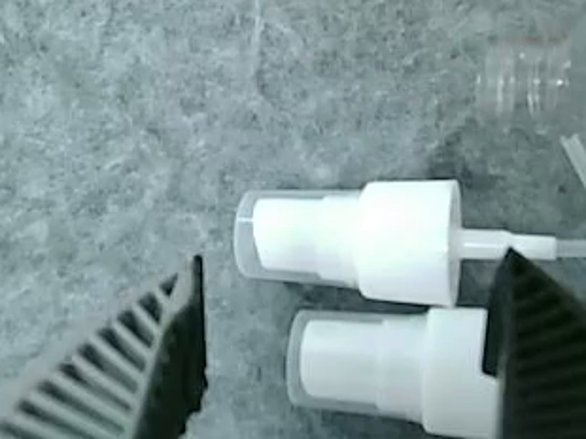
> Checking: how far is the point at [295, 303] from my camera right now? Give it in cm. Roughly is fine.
17 centimetres.
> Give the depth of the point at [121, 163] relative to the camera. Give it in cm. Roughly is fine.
Close to 19 centimetres.
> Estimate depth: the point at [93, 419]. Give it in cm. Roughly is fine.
That's 9 centimetres.
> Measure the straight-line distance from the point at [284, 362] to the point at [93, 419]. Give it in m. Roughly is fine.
0.08 metres
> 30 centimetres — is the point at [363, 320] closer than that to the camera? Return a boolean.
True
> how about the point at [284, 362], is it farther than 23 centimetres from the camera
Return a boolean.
False
